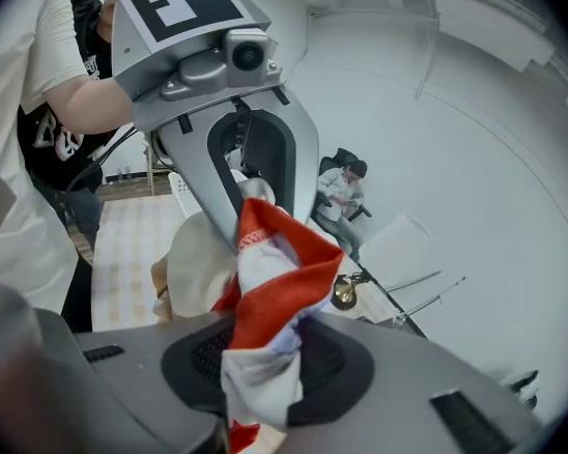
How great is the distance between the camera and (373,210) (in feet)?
5.154

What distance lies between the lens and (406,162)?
4.065ft

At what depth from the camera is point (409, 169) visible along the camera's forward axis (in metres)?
1.237

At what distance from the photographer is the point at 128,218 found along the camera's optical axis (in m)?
0.424

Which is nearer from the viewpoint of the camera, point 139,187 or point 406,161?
point 406,161

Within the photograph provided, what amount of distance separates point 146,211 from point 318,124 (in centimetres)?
204.0

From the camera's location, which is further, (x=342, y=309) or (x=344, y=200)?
(x=344, y=200)

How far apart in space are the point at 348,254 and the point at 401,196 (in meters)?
0.789

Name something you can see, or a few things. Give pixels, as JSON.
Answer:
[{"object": "red-and-white garment", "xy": [275, 271]}]

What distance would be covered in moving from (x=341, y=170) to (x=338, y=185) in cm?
15.6

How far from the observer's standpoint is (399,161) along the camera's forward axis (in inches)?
50.59

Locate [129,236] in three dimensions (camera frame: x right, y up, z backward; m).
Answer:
(-0.511, -0.034, -0.384)

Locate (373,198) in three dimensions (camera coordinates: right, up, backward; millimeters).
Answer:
(955, 300, -1545)

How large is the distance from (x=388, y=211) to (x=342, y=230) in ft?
1.986

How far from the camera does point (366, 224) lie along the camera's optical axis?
5.415 ft

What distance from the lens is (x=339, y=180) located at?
4.570 ft

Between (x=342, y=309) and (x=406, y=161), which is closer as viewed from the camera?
(x=342, y=309)

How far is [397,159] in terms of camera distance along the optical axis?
4.238 feet
